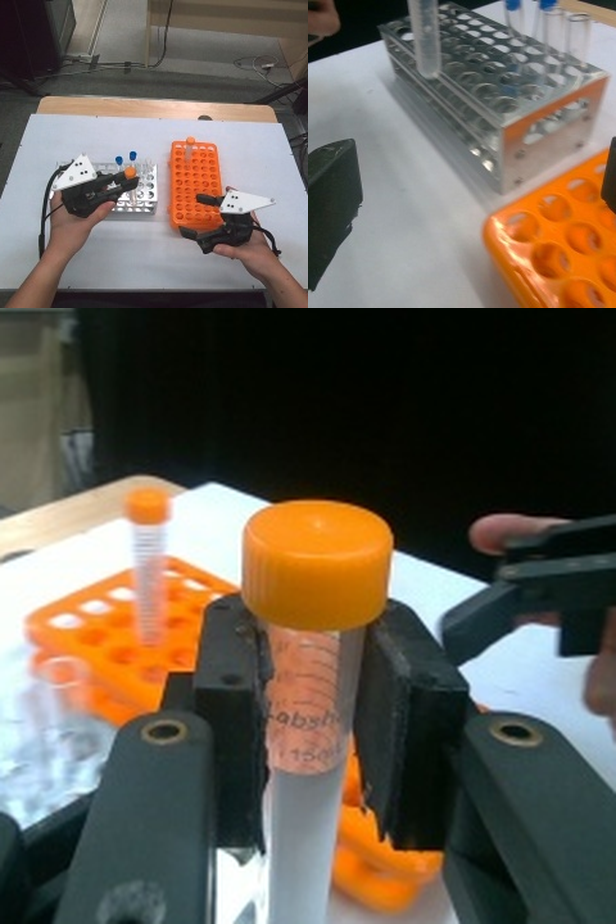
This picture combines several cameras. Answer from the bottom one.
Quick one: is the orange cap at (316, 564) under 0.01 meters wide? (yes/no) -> no
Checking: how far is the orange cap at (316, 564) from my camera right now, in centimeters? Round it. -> It's roughly 8 centimeters from the lens.
